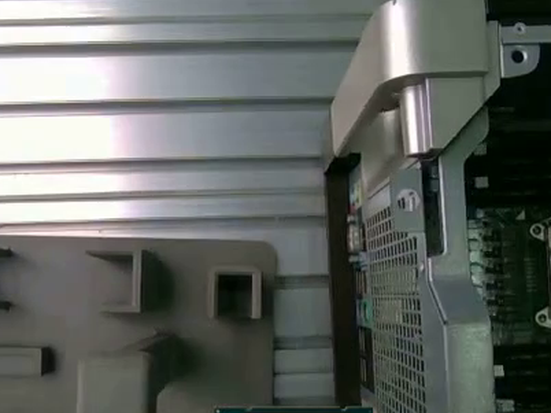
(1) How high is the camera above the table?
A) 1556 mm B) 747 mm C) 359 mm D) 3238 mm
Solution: C) 359 mm
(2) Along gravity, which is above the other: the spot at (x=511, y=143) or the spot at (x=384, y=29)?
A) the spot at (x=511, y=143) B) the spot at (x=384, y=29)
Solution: B) the spot at (x=384, y=29)
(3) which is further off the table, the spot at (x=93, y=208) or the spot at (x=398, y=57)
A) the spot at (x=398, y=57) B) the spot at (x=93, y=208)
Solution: A) the spot at (x=398, y=57)
